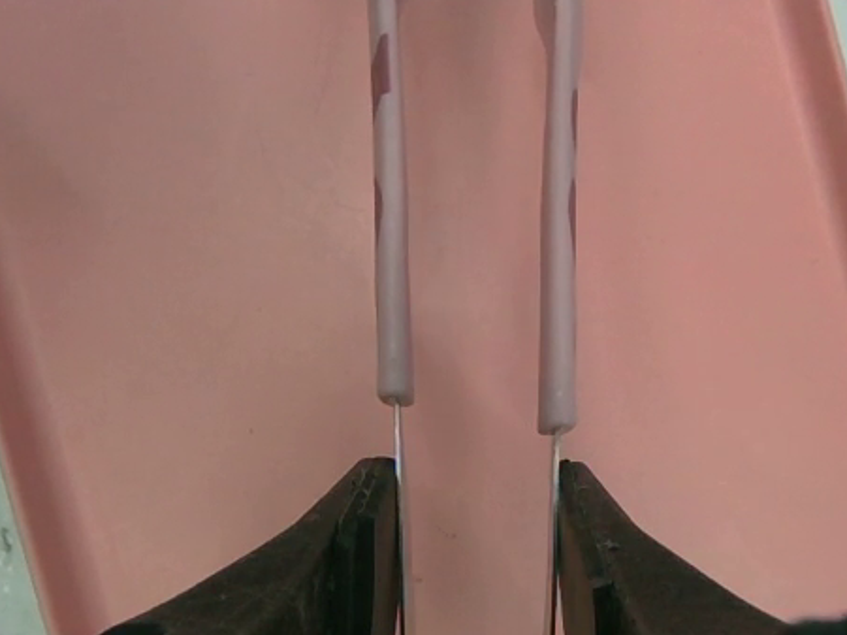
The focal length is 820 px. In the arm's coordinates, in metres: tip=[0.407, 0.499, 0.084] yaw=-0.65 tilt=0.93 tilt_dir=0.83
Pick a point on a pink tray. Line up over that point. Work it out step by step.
Pink tray: pixel (134, 51)
Where the gripper would land: (462, 460)
Offset right in the picture ≈ -0.080 m
Offset up in the picture ≈ 0.101 m
Picture right, in the arm's axes = (cos(yaw), sin(yaw)) = (cos(-0.65), sin(-0.65)) = (0.796, -0.605)
Picture up, in the arm's axes = (-sin(yaw), cos(yaw)) = (0.605, 0.796)
Move = offset right * picture right + offset up * picture up = -0.080 * (0.796, -0.605) + 0.101 * (0.605, 0.796) = (-0.003, 0.129) m
New position = tip + move = (0.407, 0.499) + (-0.003, 0.129) = (0.404, 0.628) m
Length of the move = sqrt((-0.003)^2 + 0.129^2) = 0.129 m
Already lined up (within 0.02 m)? 0.129 >= 0.02, so no
